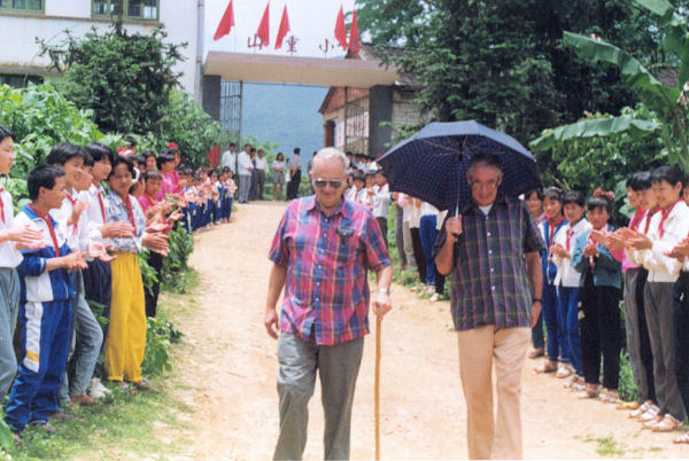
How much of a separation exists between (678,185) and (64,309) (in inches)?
195

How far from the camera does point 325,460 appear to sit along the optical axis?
4.70 metres

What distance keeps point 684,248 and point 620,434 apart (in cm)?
165

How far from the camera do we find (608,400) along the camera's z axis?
7652 mm

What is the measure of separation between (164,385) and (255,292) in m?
5.16

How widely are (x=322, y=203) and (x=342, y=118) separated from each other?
2569 centimetres

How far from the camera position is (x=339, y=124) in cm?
3066

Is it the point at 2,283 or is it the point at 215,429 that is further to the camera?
the point at 215,429

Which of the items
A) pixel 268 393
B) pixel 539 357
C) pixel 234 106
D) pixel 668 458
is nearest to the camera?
pixel 668 458

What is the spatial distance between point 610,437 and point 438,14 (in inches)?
454

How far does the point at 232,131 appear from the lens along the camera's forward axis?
81.7ft

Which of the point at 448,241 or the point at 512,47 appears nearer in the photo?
the point at 448,241

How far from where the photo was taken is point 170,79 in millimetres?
15250

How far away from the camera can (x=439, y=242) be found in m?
5.12

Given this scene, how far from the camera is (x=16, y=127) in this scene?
23.0 ft

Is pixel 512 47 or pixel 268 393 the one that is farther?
pixel 512 47

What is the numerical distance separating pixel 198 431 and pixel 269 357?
9.37 feet

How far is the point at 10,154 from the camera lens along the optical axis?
5031 mm

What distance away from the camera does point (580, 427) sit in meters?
6.98

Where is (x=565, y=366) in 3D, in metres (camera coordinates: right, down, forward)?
(2.44, 1.50, 8.76)

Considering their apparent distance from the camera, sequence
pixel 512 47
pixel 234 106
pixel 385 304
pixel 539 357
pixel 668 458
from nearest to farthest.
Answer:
pixel 385 304 < pixel 668 458 < pixel 539 357 < pixel 512 47 < pixel 234 106

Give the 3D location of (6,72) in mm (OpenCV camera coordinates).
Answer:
(-9196, -4293, 21547)

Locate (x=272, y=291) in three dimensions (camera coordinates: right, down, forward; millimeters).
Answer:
(-442, 378, 4875)
